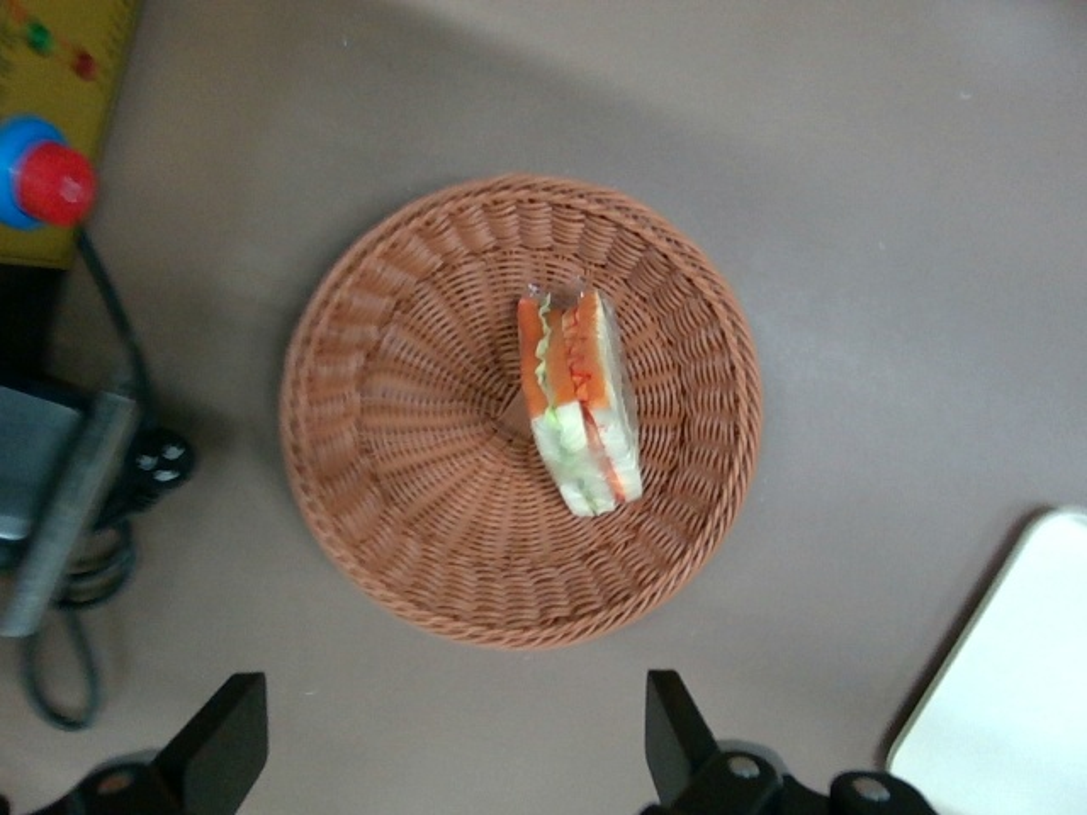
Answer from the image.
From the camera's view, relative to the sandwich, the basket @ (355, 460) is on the left.
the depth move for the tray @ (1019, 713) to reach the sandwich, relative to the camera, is closer
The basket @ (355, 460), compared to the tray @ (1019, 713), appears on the left side in the image.
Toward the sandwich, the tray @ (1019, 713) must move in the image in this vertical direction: up.
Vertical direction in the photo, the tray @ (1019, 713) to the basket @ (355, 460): up.
